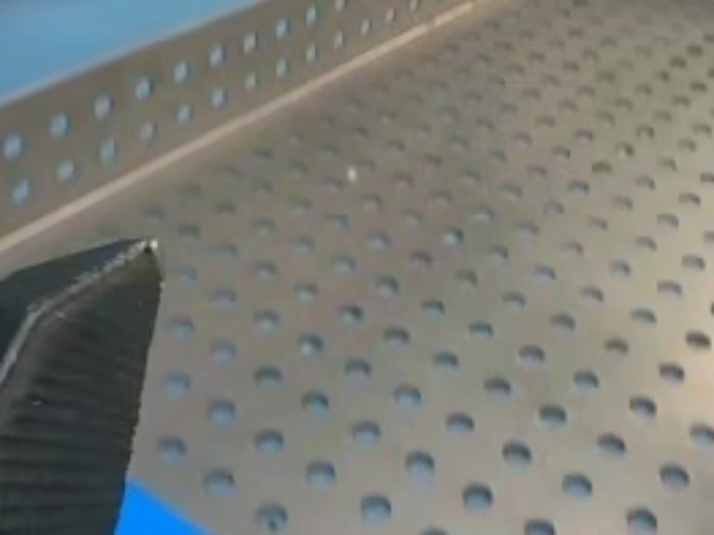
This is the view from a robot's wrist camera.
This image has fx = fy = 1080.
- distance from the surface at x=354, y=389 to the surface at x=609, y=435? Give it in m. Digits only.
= 0.059
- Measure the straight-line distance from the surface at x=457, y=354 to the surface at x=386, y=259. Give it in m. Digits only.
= 0.043
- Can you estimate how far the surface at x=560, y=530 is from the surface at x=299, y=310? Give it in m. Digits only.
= 0.091
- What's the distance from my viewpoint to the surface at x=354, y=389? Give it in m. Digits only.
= 0.252
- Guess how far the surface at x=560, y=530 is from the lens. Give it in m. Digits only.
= 0.218
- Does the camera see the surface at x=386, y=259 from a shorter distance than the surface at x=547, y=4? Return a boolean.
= true
